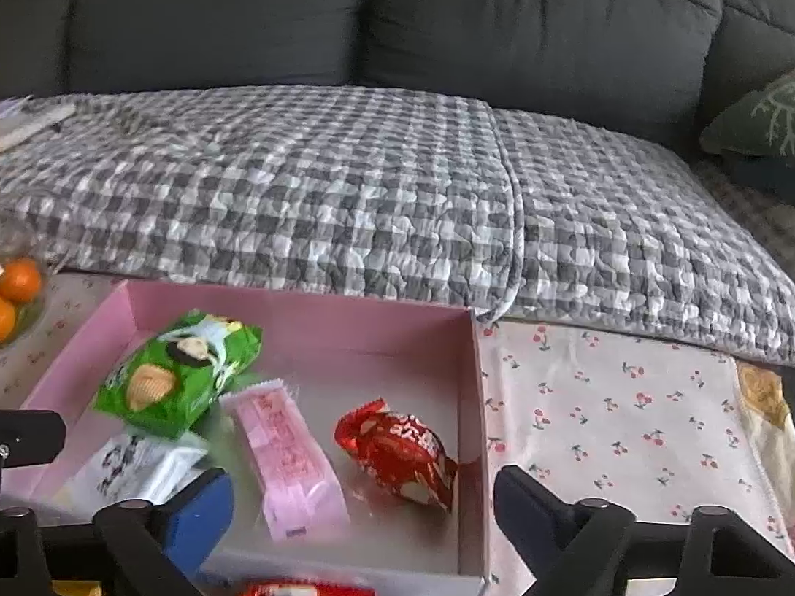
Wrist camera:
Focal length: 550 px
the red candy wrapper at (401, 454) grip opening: 4.0 centimeters.
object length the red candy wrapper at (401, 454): 7.3 centimeters.
